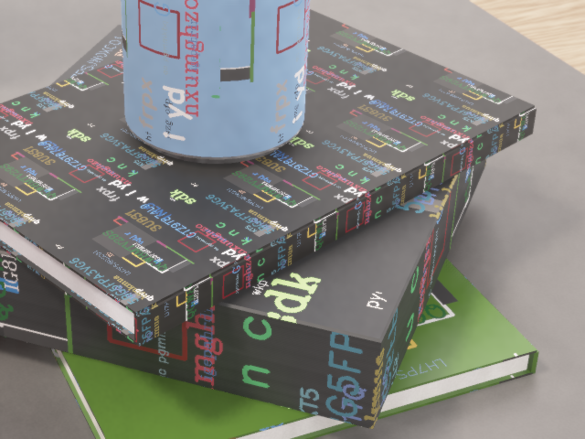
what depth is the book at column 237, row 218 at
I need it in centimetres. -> 43.0 centimetres
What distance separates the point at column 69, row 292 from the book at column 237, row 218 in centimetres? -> 6.0 centimetres
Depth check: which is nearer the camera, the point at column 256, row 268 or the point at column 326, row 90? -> the point at column 256, row 268
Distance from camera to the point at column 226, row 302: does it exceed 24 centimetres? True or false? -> true
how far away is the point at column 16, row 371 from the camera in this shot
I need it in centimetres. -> 45.2 centimetres
